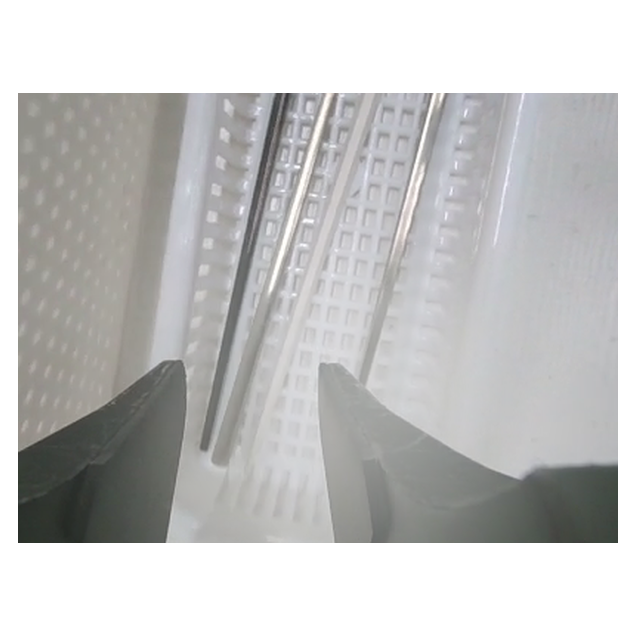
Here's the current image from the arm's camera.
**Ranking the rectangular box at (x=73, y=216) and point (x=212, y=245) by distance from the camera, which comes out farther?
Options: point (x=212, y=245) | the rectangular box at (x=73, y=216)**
point (x=212, y=245)

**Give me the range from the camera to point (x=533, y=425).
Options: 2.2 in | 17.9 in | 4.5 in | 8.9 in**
8.9 in

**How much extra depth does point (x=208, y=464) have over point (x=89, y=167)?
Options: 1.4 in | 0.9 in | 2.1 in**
2.1 in

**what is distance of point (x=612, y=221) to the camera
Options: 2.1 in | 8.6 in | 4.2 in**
8.6 in

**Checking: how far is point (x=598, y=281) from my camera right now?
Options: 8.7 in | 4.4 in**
8.7 in

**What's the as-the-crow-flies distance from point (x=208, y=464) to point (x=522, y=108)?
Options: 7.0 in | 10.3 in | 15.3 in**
7.0 in

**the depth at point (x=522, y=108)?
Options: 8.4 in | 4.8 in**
8.4 in

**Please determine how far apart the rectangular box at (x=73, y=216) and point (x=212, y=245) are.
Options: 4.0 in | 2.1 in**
2.1 in

